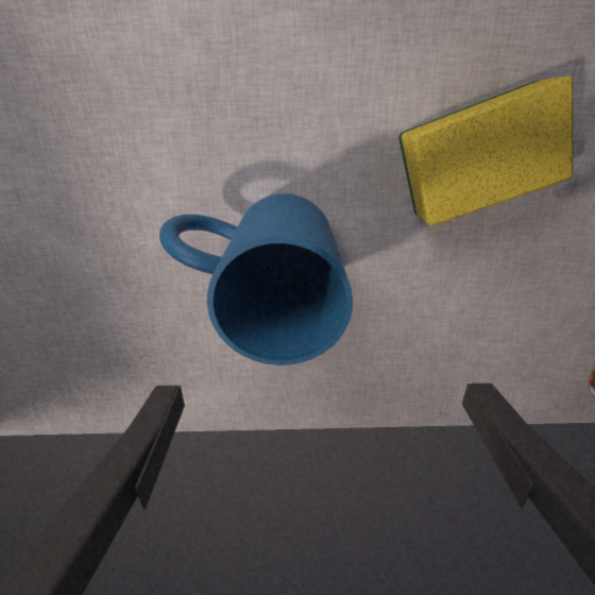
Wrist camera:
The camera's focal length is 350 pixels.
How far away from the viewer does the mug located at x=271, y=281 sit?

Maybe 26.7 cm.

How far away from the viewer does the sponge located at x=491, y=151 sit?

Maybe 20.1 cm.

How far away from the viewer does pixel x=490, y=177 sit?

Maybe 20.7 cm.

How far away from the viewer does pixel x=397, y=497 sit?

Maybe 151.6 cm.

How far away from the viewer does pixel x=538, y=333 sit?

Maybe 29.6 cm.

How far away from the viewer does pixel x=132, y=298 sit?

Maybe 27.7 cm.

